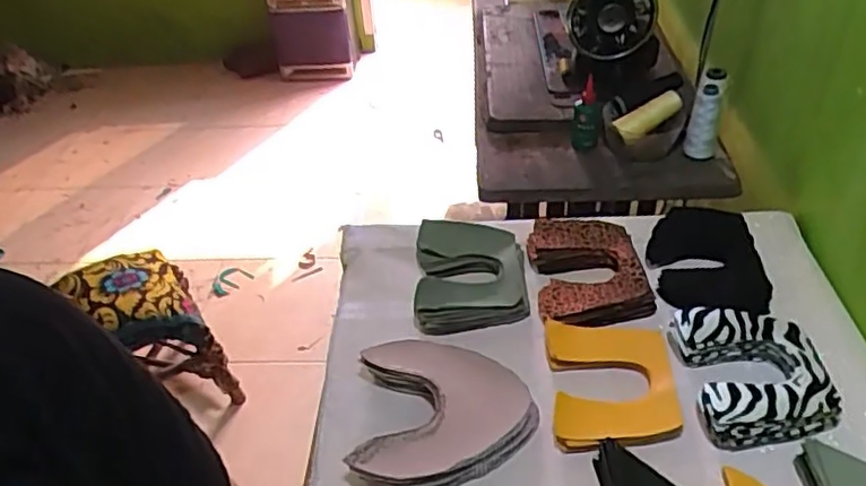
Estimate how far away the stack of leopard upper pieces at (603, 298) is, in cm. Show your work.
Opposite edges: (531, 265), (643, 265)
Physical size ≈ 13.9 cm
Apparent size = 643 − 531 = 112 px
Focal length ≈ 690 px
Depth = focal length × physical size ÷ apparent size = 690 × 13.9 ÷ 112 = 85.6 cm
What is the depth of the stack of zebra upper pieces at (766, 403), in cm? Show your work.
Opposite edges: (674, 311), (838, 423)
Physical size ≈ 20.6 cm
Apparent size = √((838 − 674)² + (423 − 311)²) = 199 px
Depth = focal length × physical size ÷ apparent size = 690 × 20.6 ÷ 199 = 71.4 cm
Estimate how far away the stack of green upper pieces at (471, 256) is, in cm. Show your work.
Opposite edges: (413, 300), (529, 301)
Physical size ≈ 14.3 cm
Apparent size = √((529 − 413)² + (301 − 300)²) = 116 px
Depth = focal length × physical size ÷ apparent size = 690 × 14.3 ÷ 116 = 85.1 cm
